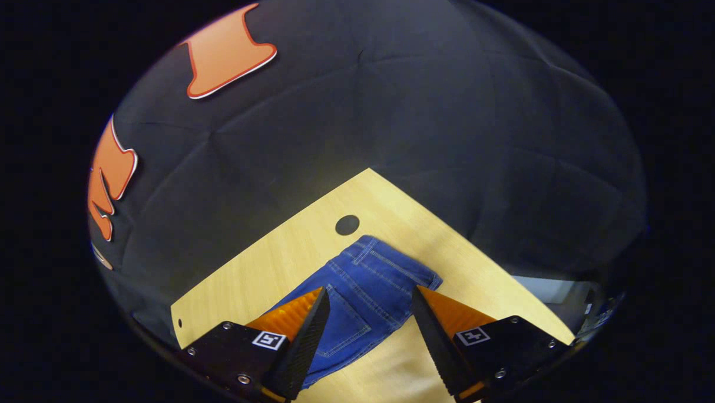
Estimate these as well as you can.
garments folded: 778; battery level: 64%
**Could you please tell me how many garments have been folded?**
778 garments

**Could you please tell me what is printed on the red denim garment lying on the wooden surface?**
The denim garment is blue, not red, and no print is visible on it.

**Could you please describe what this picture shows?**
A fisheye view shows a two-jawed gripper with black and orange fingers over folded blue denim on a light wooden surface, with dark fabric bearing orange lettering behind it.

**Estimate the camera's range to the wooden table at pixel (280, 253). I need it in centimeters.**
40.7

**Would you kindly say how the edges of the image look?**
Black and rounded, from a fisheye lens.

